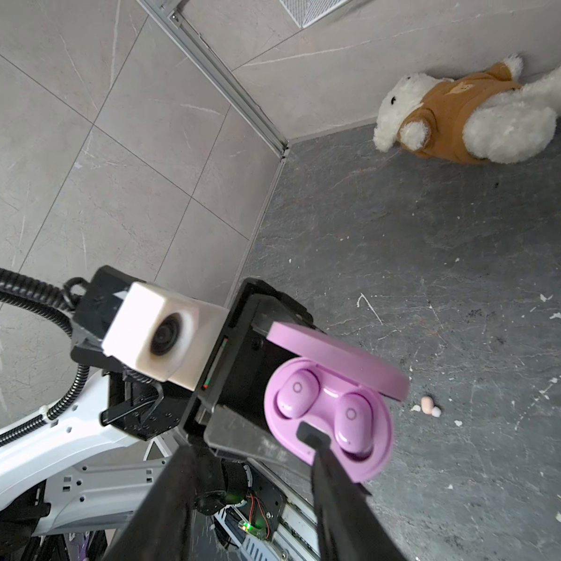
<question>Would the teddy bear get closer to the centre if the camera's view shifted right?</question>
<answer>Yes.</answer>
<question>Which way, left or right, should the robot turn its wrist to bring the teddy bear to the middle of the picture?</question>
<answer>Right.</answer>
